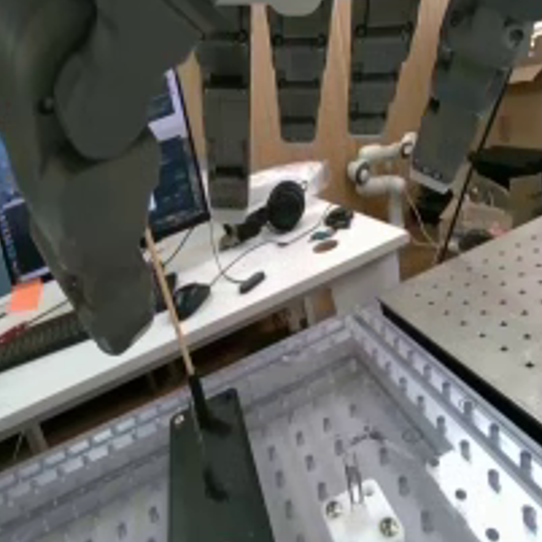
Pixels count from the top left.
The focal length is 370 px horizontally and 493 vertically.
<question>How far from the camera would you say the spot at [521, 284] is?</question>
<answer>Approximately 39.0 cm</answer>
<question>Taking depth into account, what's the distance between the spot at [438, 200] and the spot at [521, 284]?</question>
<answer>Approximately 262.2 cm</answer>
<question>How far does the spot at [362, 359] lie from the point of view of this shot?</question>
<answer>Approximately 36.4 cm</answer>
